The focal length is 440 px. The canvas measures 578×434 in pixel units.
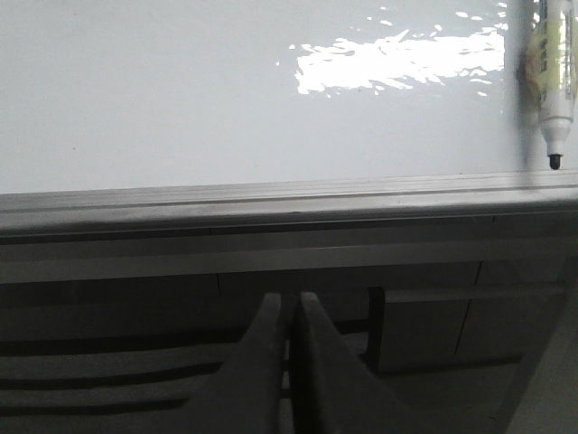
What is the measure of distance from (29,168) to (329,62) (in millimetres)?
175

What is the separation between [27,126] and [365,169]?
187mm

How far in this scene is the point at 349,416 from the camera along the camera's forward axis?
0.07 metres

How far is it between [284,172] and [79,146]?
4.44 inches

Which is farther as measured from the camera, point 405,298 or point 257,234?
point 405,298

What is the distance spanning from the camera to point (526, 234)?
0.835 ft

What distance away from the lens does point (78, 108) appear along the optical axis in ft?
0.82

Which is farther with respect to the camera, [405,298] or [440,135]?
[405,298]

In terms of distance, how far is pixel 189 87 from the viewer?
25.1 cm

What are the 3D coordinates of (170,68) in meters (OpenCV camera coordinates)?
(-0.067, -0.074, 0.253)

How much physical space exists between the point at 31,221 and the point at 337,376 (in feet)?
0.70

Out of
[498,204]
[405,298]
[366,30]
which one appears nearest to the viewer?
[498,204]

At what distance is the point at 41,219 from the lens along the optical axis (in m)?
0.24

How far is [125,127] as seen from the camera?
0.812 ft

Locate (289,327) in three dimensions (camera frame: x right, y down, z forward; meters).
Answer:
(0.000, 0.029, 0.100)

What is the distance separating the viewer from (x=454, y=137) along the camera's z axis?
0.24m

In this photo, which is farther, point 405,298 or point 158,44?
point 405,298

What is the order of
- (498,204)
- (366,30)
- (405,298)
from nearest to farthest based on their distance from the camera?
1. (498,204)
2. (366,30)
3. (405,298)

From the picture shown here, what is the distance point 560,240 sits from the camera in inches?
10.36

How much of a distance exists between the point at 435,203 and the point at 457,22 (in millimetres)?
107

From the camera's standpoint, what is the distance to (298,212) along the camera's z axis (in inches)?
9.33

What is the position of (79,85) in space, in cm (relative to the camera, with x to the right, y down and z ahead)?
(-11.8, -6.3, 25.1)

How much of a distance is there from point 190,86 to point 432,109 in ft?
0.45
